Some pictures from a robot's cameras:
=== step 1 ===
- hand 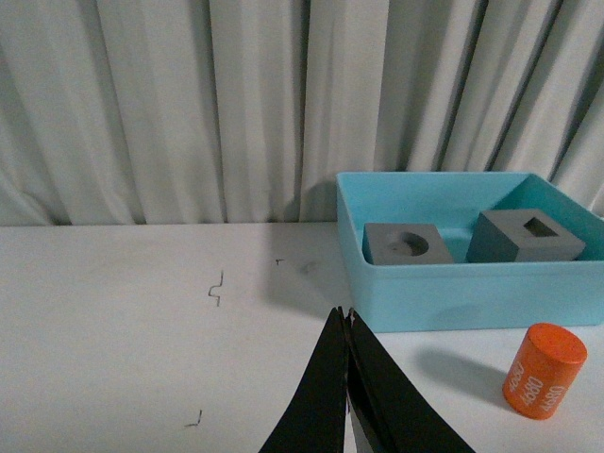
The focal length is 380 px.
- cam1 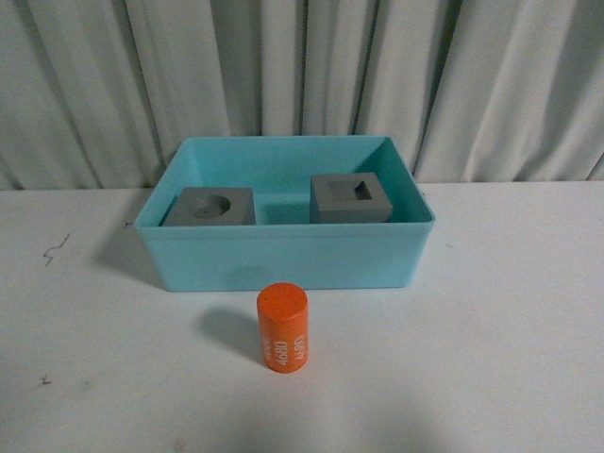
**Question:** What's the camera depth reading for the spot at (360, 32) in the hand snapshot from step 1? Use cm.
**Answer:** 46.2 cm

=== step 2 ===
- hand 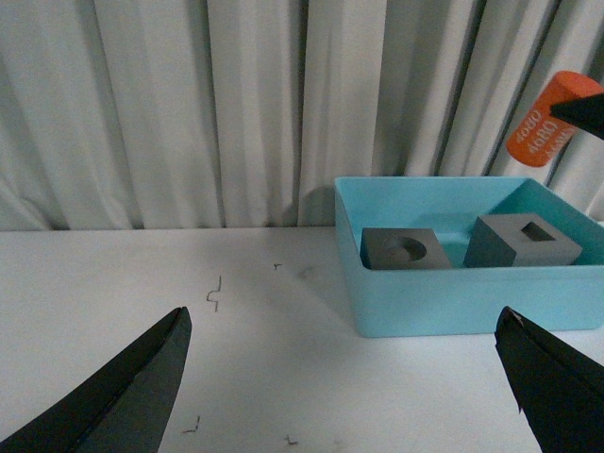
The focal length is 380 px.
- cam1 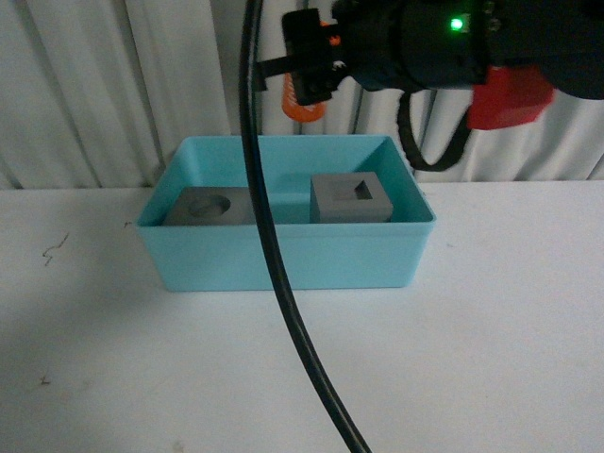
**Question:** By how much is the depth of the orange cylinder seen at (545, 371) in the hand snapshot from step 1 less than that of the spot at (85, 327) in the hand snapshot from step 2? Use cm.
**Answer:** 13.5 cm

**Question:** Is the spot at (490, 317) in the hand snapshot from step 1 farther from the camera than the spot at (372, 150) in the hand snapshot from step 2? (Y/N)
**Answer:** N

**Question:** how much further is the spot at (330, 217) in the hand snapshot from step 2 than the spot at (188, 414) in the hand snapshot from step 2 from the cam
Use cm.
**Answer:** 28.3 cm

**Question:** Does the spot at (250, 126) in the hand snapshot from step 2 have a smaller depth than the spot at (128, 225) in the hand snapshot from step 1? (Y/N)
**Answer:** Y

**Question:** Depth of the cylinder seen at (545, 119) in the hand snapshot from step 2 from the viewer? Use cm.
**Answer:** 28.7 cm

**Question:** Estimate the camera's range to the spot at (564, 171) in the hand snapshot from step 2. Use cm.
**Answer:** 61.2 cm

